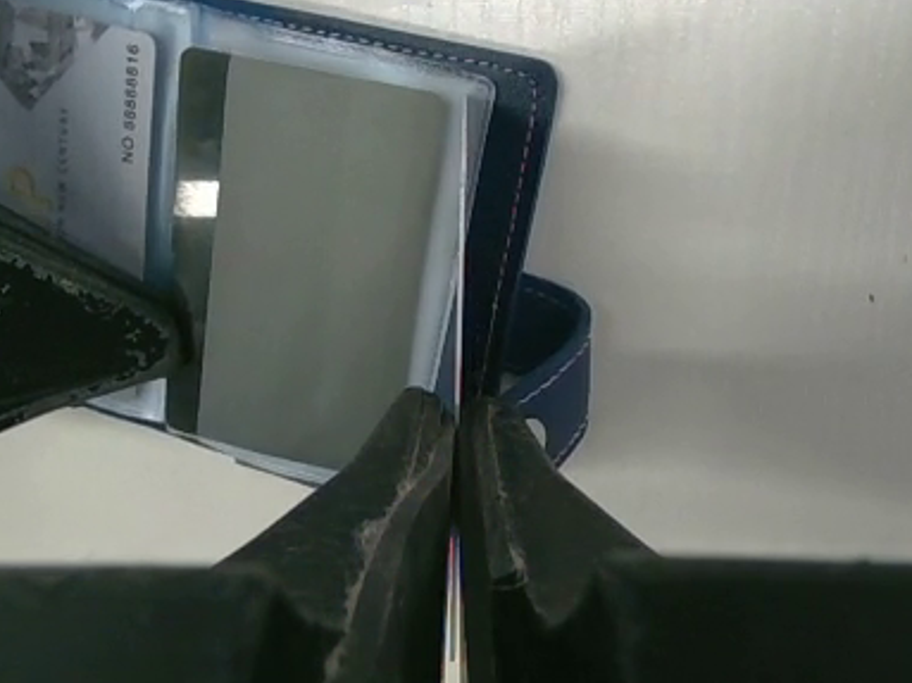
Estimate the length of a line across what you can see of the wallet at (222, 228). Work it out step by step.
Actual span ≈ 9.8 cm
Edges: (181, 434), (267, 4)
Span in the image = √((267 − 181)² + (434 − 4)²) = 439 px
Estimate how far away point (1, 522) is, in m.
0.25
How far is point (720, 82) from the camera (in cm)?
17.0
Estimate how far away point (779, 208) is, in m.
0.17
